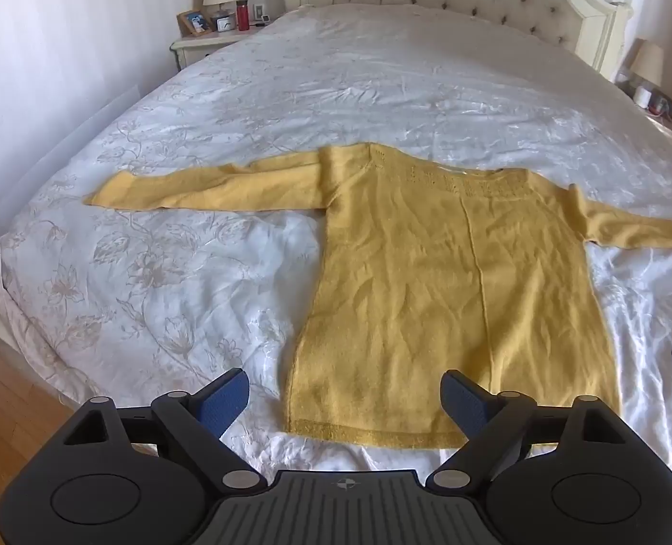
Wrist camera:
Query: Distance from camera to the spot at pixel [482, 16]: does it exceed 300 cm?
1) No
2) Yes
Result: 1
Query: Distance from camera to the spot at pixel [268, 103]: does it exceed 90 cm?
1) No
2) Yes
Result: 1
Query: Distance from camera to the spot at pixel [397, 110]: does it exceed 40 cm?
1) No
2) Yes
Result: 2
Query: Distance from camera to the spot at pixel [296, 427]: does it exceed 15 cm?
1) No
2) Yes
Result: 2
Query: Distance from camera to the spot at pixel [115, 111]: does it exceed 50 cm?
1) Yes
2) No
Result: 1
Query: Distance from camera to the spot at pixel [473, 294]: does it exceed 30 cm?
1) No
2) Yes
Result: 2
